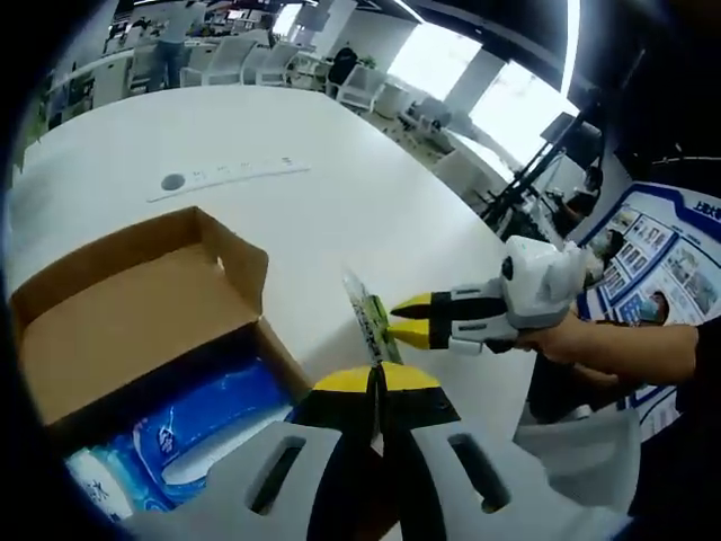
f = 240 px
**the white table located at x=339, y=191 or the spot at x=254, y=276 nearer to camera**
spot at x=254, y=276

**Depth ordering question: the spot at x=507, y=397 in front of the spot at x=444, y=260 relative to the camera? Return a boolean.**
True

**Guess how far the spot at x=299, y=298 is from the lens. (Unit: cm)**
24.9

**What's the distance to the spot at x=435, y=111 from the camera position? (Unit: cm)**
355.1

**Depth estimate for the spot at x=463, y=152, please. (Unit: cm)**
185.8

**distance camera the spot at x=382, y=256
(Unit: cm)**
35.3

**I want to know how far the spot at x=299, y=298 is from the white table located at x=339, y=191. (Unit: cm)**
23.0

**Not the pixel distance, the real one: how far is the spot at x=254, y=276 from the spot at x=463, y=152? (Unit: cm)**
217.8

